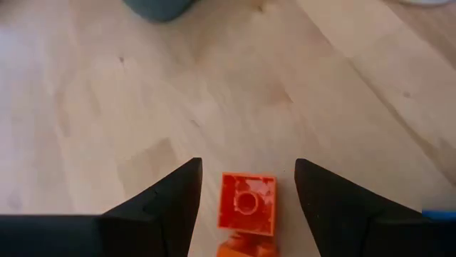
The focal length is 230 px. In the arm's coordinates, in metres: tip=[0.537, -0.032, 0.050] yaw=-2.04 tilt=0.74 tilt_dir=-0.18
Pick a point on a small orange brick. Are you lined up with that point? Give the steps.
Small orange brick: at (246, 203)
Where the gripper would land if lowered straight down: (258, 178)
Gap right in the image ≈ -0.008 m
Gap up in the image ≈ -0.014 m
Image right, in the arm's axes = (cos(yaw), sin(yaw)) = (cos(-2.04), sin(-2.04)) = (-0.452, -0.892)
Image up, in the arm's axes = (-sin(yaw), cos(yaw)) = (0.892, -0.452)
Move = gap right * image right + gap up * image up = -0.008 * (-0.452, -0.892) + (-0.014) * (0.892, -0.452) = (-0.009, 0.013) m
Target = tip + move = (0.537, -0.032) + (-0.009, 0.013) = (0.528, -0.019) m
Distance to move = sqrt((-0.009)^2 + 0.013^2) = 0.016 m
Lined up (within 0.02 m)? 0.016 < 0.02, so yes
